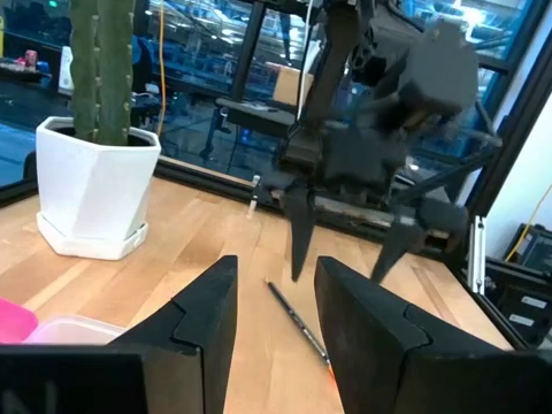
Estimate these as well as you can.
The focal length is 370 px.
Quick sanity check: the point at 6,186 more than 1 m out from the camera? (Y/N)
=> N.
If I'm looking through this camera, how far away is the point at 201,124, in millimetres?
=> 3409 mm.
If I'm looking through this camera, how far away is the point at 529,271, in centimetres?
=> That's 81.7 cm.
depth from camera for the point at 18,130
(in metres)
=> The depth is 3.348 m.
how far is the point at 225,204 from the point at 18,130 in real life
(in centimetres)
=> approx 359.6 cm
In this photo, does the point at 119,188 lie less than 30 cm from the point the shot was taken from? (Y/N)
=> N.
